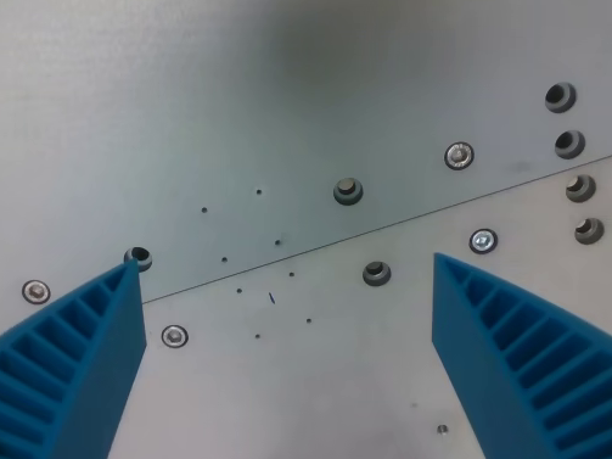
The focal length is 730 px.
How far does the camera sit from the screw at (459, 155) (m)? 0.452 meters or so.
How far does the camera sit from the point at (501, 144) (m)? 0.451 meters or so.
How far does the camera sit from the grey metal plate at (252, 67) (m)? 0.423 meters or so.
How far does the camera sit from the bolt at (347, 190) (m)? 0.458 meters or so.
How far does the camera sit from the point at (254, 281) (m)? 0.481 meters or so.
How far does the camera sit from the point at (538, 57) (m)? 0.430 meters or so.
